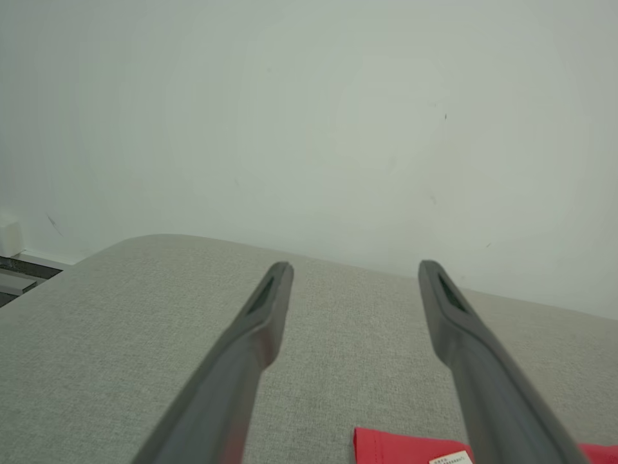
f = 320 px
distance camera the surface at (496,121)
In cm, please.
The surface at (496,121) lies at roughly 51.3 centimeters from the camera.
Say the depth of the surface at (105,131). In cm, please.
Along the camera's viewing axis, the surface at (105,131) is 66.1 centimeters out.
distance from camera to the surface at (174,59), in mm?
Looking through the camera, the surface at (174,59) is about 580 millimeters away.
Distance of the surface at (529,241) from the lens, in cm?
The surface at (529,241) has a depth from the camera of 58.2 centimeters.
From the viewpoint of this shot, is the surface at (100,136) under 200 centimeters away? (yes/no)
yes
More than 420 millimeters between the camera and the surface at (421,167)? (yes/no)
yes
